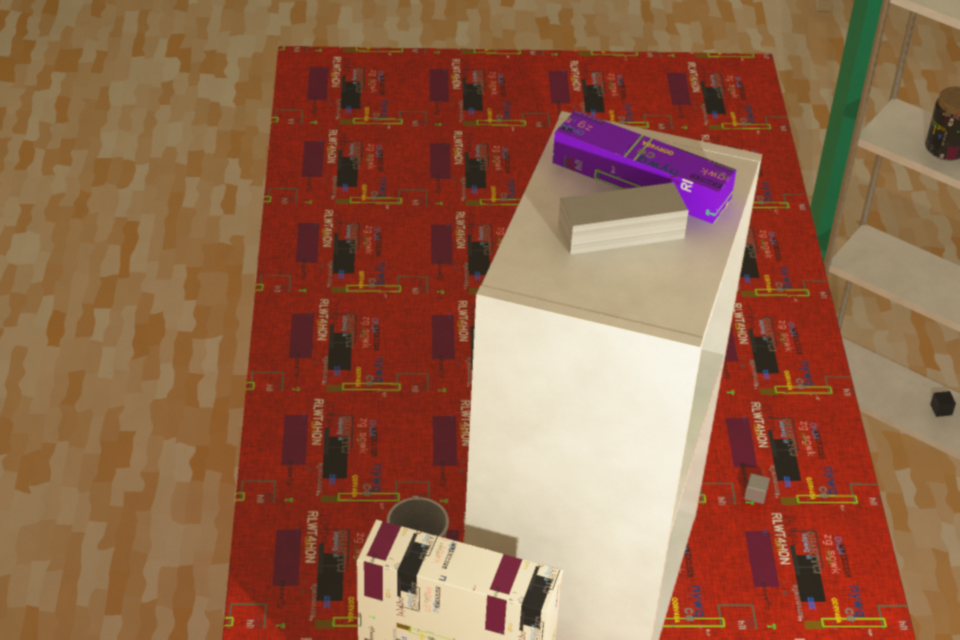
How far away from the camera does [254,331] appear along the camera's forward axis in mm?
2440

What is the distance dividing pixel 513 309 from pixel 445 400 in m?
0.695

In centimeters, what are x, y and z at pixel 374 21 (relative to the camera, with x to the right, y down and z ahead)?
(-26.7, -75.4, 458.6)

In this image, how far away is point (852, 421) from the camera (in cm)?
236.0

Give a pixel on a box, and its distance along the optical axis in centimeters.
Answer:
[642, 163], 176.7 centimeters

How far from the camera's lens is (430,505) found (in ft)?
6.961

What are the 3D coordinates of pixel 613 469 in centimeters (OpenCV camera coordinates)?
(13.1, 14.7, 178.2)

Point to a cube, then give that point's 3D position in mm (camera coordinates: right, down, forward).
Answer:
(757,488), at (342, 208, 2237)

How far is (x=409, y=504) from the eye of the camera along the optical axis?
212.3cm

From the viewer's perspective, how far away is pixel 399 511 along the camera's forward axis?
2120mm

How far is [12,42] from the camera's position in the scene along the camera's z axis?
4.462 m

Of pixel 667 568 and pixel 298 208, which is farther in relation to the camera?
pixel 298 208

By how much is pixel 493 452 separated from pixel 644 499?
6.20 inches

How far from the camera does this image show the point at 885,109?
333.9 centimetres

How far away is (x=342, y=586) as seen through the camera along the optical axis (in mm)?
2134

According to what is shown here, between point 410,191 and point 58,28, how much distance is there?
2142mm

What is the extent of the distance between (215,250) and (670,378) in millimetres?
2385

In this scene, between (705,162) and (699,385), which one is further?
(699,385)
